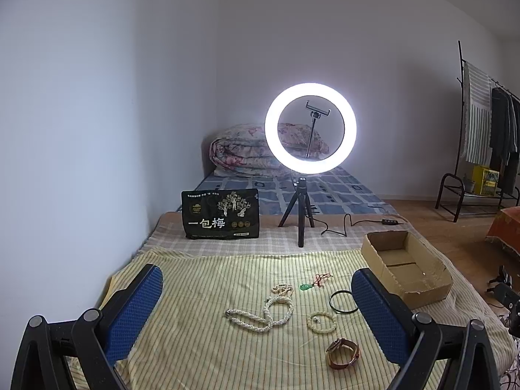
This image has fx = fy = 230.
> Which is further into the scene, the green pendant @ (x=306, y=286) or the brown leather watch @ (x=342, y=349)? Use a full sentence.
Out of the green pendant @ (x=306, y=286) and the brown leather watch @ (x=342, y=349), the one further from the camera is the green pendant.
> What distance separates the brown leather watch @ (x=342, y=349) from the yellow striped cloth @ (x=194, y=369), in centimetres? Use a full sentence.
Taking depth into account, the brown leather watch @ (x=342, y=349) and the yellow striped cloth @ (x=194, y=369) are 25.5 centimetres apart.
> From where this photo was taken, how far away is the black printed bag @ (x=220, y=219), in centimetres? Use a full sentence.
The black printed bag @ (x=220, y=219) lies at roughly 68.0 centimetres from the camera.
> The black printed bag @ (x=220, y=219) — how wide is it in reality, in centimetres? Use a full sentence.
The physical width of the black printed bag @ (x=220, y=219) comes out to 14.9 centimetres.
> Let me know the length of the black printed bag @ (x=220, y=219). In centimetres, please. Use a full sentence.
Taking its longest dimension, the black printed bag @ (x=220, y=219) measures about 23.4 centimetres.
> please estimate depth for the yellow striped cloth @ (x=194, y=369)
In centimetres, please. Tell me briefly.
The yellow striped cloth @ (x=194, y=369) sits 28.9 centimetres from the camera.
